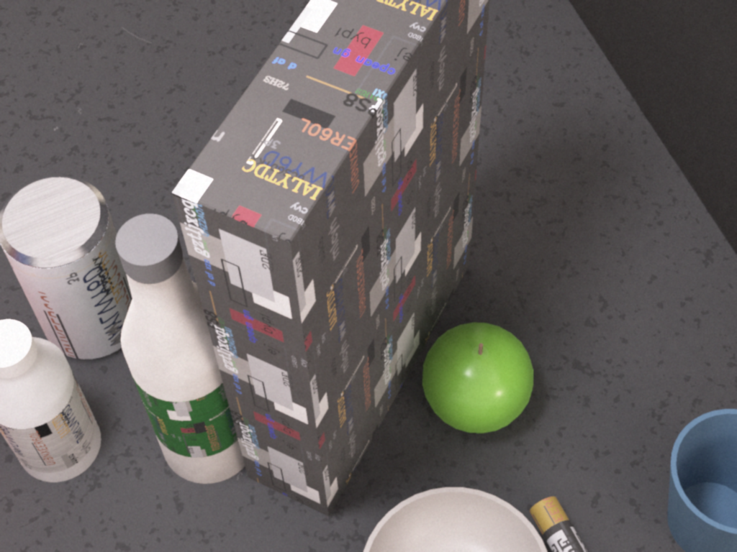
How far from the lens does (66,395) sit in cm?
73.9

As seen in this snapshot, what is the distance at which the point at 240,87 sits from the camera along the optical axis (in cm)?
96.7

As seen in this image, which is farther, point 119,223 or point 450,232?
point 119,223

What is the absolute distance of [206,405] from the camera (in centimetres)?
71.2

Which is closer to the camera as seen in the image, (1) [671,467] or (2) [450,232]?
(1) [671,467]

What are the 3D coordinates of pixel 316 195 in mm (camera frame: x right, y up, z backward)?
(-22, 34, -536)

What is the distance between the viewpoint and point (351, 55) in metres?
0.576

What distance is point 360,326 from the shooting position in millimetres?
677

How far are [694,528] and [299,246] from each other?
320mm

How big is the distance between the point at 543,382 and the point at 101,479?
11.32 inches

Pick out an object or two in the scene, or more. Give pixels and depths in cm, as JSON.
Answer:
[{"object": "bottle", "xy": [175, 355], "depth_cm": 67.0}, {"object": "battery", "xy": [556, 526], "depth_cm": 75.9}]

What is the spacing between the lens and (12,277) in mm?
883

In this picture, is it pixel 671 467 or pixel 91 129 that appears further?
pixel 91 129

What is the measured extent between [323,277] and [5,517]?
32.5 centimetres

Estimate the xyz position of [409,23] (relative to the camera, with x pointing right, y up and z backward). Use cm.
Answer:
(1.9, 11.5, -58.5)

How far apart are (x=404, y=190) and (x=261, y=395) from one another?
0.133 meters

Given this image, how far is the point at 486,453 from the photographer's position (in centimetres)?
80.5

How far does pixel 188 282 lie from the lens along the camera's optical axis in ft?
2.125
